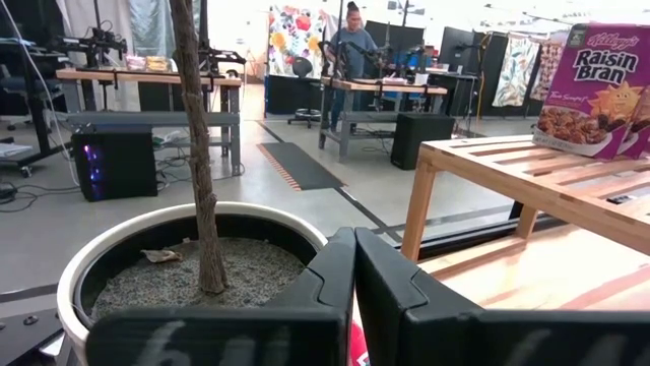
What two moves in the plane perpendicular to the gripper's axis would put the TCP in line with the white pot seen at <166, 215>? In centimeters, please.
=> Go 15.5 centimeters left and 6.9 centimeters down.
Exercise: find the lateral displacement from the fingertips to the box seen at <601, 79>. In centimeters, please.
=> About 25.3 centimeters right, I think.
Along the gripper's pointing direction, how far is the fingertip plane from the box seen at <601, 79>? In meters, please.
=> Still 0.233 meters.
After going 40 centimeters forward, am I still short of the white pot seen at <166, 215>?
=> no
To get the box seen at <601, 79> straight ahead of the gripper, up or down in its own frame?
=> It's up in the gripper's frame.
